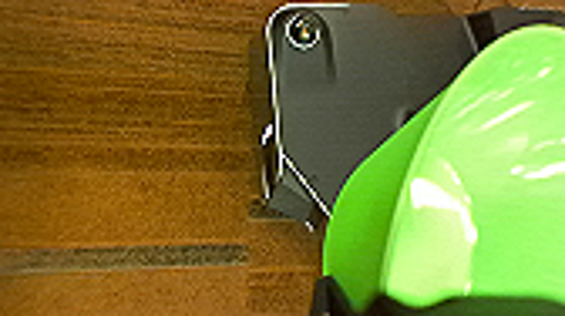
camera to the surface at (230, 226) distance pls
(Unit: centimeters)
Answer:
72.6 cm
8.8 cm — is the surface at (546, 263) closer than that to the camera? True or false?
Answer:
false
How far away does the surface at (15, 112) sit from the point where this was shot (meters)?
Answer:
0.672 m
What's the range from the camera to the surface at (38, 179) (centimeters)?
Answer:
67.0 cm
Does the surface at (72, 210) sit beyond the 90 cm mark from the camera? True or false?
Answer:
false
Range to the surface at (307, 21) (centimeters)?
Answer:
48.8 cm
